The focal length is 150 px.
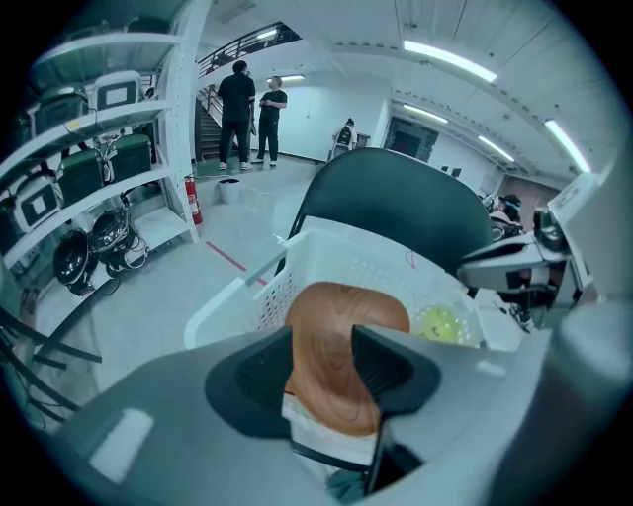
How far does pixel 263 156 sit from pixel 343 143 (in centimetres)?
157.3

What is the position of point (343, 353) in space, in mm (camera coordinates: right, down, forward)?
(38, 182, 237)

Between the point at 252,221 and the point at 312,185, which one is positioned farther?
the point at 252,221

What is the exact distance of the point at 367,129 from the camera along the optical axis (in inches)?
115.93

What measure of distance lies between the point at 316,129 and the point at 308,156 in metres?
0.789

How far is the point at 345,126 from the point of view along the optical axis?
7.790 ft

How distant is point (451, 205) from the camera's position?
0.239 m

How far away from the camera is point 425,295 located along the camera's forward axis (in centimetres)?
23.7

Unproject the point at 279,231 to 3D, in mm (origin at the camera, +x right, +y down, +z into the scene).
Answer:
(-403, -194, 1367)

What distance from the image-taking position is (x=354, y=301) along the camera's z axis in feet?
0.919

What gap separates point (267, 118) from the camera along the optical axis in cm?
191.9

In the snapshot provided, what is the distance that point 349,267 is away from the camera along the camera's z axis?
27.9 cm

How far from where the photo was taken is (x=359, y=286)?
0.949ft

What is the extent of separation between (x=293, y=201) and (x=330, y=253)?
6.256 feet

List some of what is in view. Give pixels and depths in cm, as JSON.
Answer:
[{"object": "staircase", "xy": [208, 134], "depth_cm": 236.2}, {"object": "yellow-green ball", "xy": [438, 324], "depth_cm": 19.6}, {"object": "basket", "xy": [336, 247], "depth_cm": 27.1}]

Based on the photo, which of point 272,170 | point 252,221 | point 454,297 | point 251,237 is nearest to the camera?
point 454,297

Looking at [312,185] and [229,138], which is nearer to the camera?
[312,185]

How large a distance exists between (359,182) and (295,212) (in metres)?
1.523
